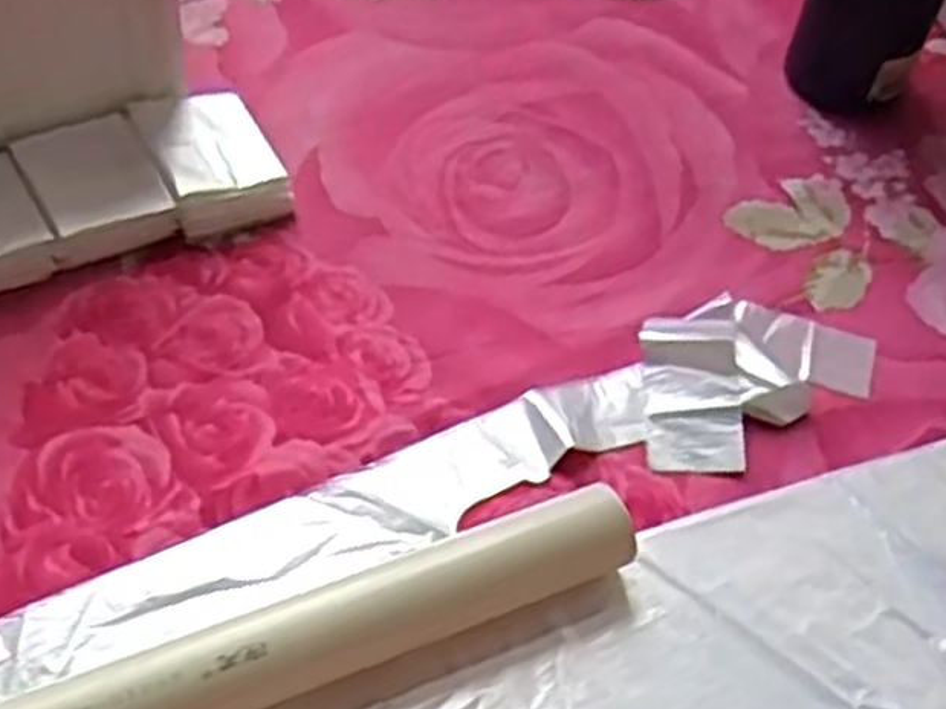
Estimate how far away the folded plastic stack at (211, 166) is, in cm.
62.7
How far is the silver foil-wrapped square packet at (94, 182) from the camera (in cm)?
60.4
